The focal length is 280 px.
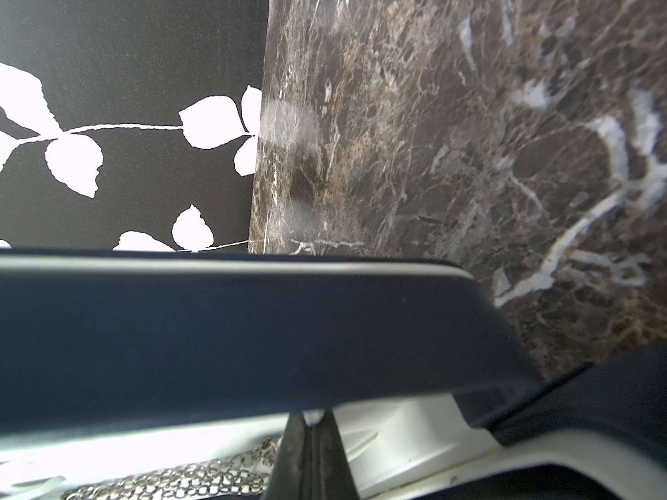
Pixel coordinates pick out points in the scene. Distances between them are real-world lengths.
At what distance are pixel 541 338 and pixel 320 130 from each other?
21.8 centimetres

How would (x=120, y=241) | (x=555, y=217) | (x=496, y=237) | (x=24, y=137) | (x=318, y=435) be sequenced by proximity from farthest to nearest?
1. (x=120, y=241)
2. (x=24, y=137)
3. (x=496, y=237)
4. (x=555, y=217)
5. (x=318, y=435)

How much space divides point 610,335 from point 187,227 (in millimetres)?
561

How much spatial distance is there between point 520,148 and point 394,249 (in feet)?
0.298

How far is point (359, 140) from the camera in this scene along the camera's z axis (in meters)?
0.217

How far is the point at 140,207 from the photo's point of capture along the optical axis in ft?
1.457

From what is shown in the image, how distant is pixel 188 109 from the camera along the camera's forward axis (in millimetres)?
386

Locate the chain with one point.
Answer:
[189,478]

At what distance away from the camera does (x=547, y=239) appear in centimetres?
12.4

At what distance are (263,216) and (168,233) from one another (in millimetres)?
203

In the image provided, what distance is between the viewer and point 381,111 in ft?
0.635

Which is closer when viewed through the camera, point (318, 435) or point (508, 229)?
point (318, 435)

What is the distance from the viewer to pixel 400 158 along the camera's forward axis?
0.608ft

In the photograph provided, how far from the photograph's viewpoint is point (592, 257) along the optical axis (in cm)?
11.3

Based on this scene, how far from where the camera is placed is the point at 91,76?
1.022ft

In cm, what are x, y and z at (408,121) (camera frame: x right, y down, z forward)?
(4.4, -7.2, 17.6)

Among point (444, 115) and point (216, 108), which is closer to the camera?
point (444, 115)

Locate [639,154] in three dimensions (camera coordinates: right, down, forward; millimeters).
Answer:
(97, -28, 100)
